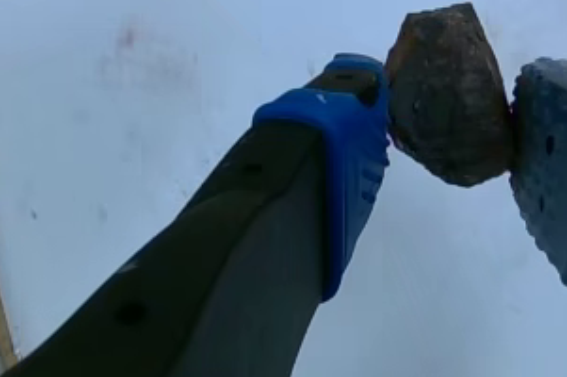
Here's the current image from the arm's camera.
**Question:** Okay, and how long is the brown mineral seen at column 449, row 97? Use metres.
**Answer:** Lengthwise, the brown mineral seen at column 449, row 97 comes in at around 0.033 m.

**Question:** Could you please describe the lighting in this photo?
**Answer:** The lighting is rather dim, with a cool bluish tint.

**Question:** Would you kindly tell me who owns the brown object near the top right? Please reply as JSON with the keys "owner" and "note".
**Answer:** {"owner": null, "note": "The photo doesn't show who owns it, so I can't tell."}

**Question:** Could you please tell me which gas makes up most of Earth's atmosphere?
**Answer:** Nitrogen

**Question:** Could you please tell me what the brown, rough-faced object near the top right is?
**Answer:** A rock or mineral specimen

**Question:** check: width of the brown mineral seen at column 449, row 97 < 0.05 m?
**Answer:** yes

